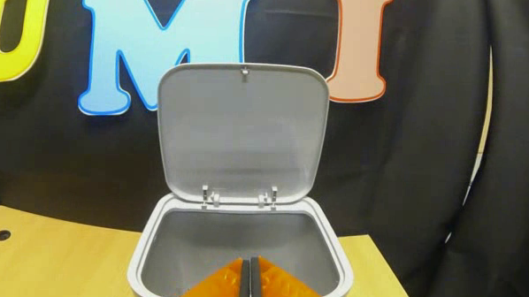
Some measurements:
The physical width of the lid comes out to 197 millimeters.
